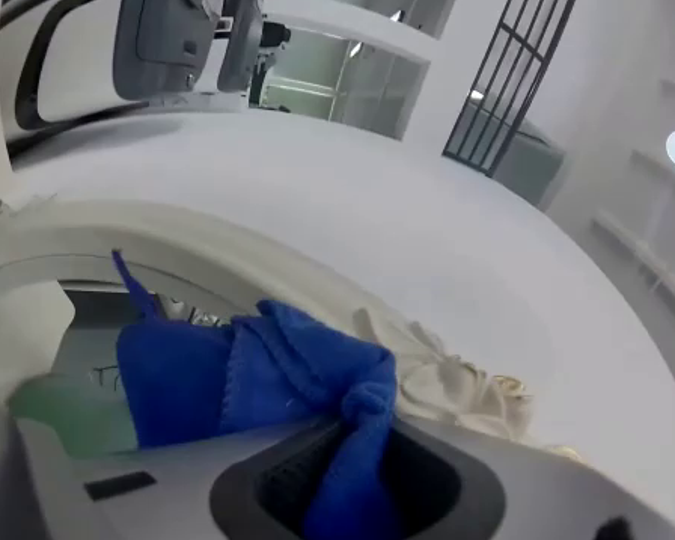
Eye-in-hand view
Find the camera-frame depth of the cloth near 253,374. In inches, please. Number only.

4.0

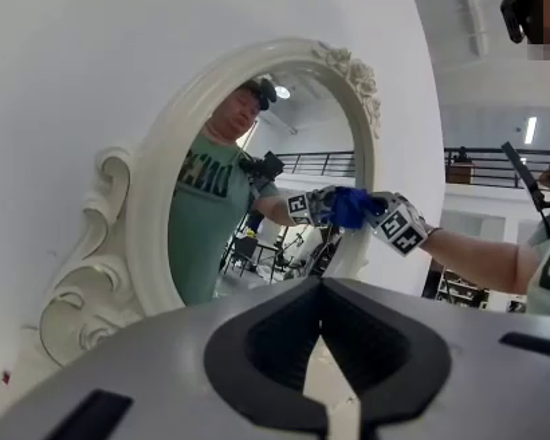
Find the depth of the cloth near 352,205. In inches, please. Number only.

19.4

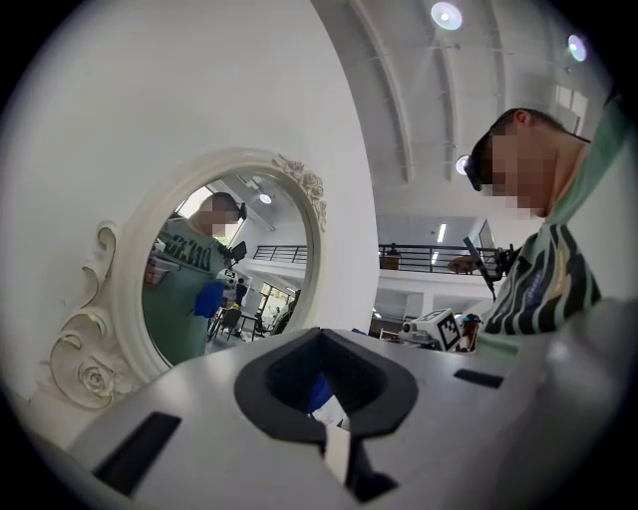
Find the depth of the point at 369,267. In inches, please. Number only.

54.1

